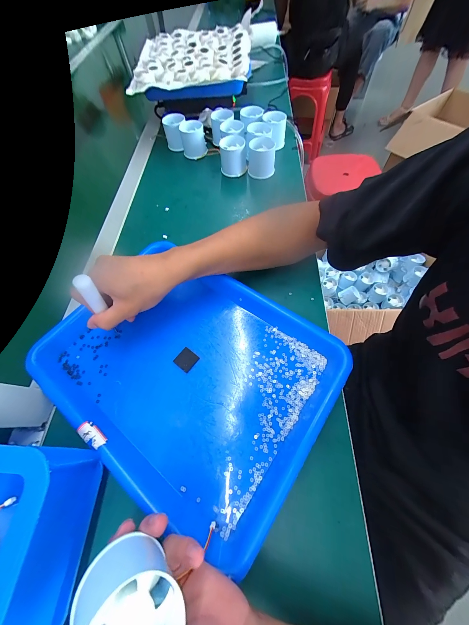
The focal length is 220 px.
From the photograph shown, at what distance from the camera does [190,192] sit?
449 mm

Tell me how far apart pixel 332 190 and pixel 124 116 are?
1.429 meters

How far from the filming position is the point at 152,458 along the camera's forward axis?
236 millimetres

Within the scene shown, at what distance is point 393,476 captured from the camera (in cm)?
32.8

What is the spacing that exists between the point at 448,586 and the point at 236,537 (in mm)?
341

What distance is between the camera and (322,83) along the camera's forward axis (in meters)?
1.194

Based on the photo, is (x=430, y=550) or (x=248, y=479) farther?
(x=430, y=550)

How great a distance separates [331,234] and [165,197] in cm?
34.3

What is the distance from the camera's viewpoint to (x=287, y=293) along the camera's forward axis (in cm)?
32.6

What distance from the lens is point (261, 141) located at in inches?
16.73

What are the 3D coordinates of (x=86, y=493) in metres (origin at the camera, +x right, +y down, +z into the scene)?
(-0.149, 0.183, 0.220)

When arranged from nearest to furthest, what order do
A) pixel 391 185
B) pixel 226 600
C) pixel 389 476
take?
1. pixel 226 600
2. pixel 391 185
3. pixel 389 476

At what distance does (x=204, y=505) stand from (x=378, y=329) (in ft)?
2.063

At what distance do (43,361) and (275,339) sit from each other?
0.299m

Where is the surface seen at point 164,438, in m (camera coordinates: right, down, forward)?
(-0.078, 0.142, 0.246)

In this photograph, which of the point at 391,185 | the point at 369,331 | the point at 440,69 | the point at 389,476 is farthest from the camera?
the point at 440,69

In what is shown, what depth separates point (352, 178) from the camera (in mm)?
871

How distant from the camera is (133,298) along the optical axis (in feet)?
0.798

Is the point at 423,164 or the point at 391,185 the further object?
the point at 391,185

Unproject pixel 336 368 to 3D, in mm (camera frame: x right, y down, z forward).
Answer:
(117, 65, 250)

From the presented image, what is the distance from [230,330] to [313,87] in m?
1.672

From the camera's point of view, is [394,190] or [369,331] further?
[369,331]

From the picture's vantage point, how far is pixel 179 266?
0.257m
